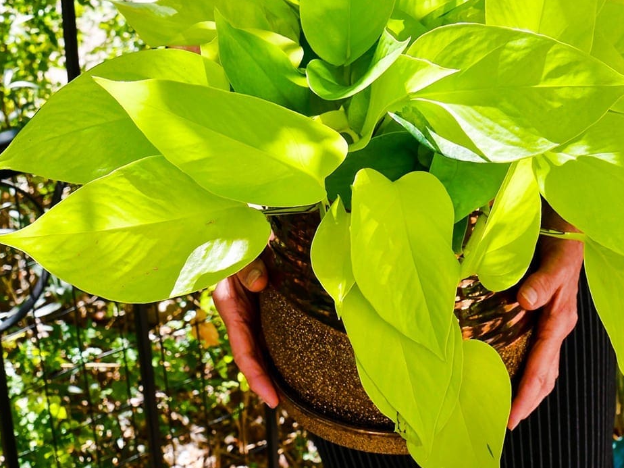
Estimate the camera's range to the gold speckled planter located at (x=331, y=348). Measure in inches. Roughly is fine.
41
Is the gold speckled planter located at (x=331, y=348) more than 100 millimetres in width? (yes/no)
yes
